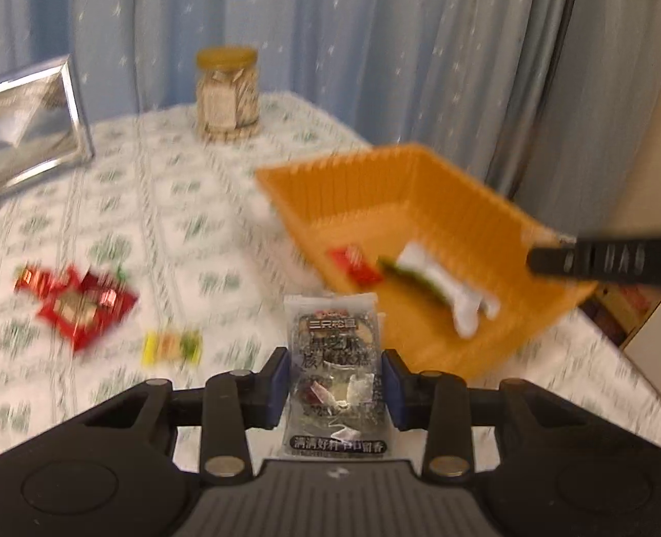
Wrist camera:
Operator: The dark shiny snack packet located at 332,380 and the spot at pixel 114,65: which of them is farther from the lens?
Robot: the spot at pixel 114,65
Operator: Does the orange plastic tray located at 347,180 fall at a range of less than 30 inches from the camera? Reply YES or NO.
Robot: YES
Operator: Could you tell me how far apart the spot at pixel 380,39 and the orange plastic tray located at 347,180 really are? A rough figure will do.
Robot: 26 inches
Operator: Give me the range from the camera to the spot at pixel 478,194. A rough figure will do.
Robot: 15 inches
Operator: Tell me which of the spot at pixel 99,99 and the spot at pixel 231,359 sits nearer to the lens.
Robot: the spot at pixel 231,359
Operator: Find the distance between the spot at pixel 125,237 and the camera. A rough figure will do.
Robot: 14 inches
